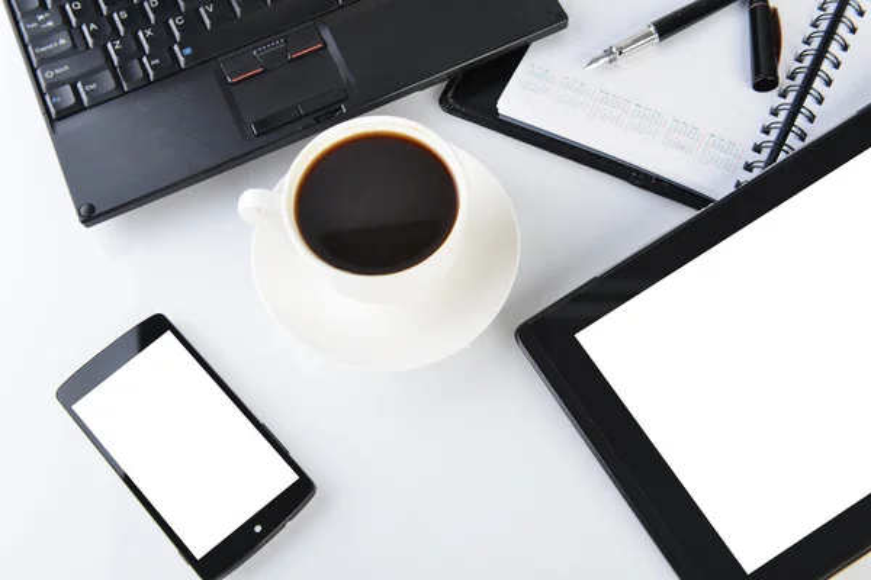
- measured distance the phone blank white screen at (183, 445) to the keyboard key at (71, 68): 215 millimeters
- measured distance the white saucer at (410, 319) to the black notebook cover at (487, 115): 135 millimeters
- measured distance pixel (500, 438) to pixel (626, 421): 73 millimeters
